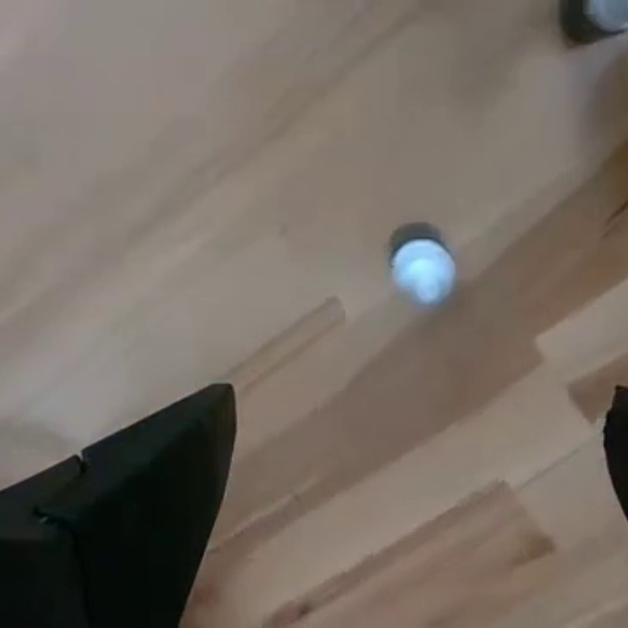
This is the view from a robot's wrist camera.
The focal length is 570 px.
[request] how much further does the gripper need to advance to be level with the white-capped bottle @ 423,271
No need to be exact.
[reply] 0.05 meters
